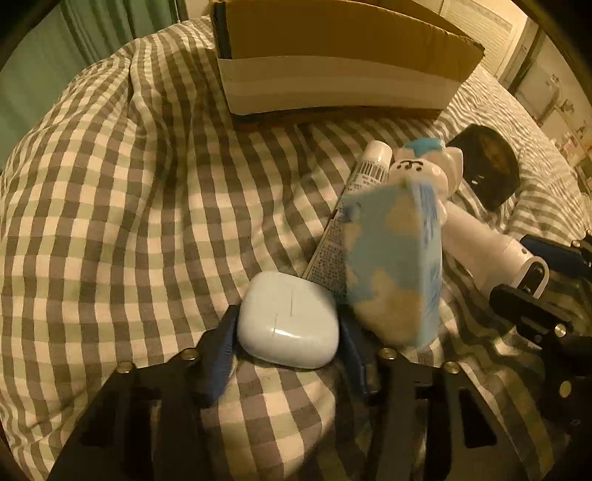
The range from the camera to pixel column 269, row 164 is 0.153 meters.
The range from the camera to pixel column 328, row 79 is 0.118 meters.
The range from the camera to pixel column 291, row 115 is 0.152 meters.
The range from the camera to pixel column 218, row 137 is 0.149 meters.
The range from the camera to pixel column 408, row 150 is 0.128 meters.
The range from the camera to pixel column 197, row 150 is 0.141 meters.
